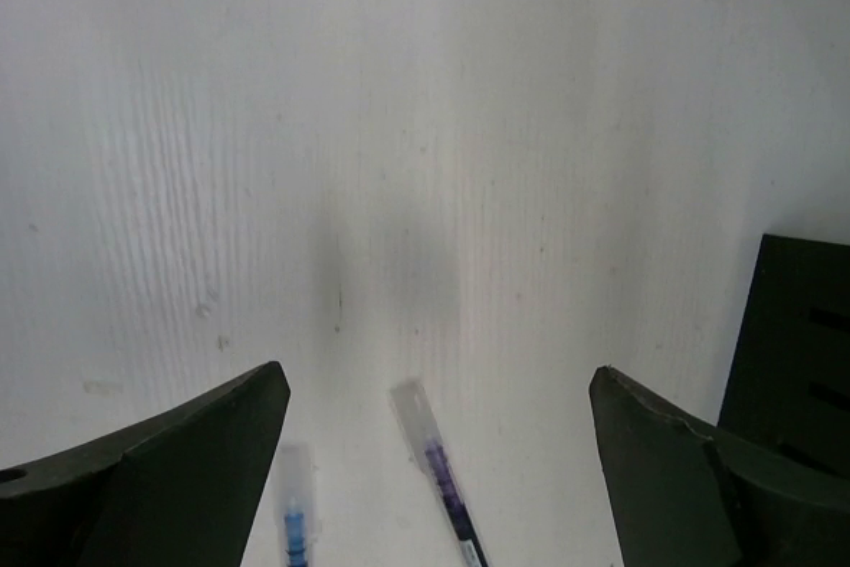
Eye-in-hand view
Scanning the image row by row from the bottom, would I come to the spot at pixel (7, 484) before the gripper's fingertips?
Yes.
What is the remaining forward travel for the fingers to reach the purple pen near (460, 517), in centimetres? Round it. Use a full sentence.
In the gripper's forward direction, the gap from the tips to the purple pen near (460, 517) measures 2 centimeters.
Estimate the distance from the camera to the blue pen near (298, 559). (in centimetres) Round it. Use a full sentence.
The blue pen near (298, 559) is at a depth of 27 centimeters.
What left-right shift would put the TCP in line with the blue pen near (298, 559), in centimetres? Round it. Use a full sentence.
The TCP must translate sideways to align with the blue pen near (298, 559), by 7 centimeters to the left.
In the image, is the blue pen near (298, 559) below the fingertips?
Yes.
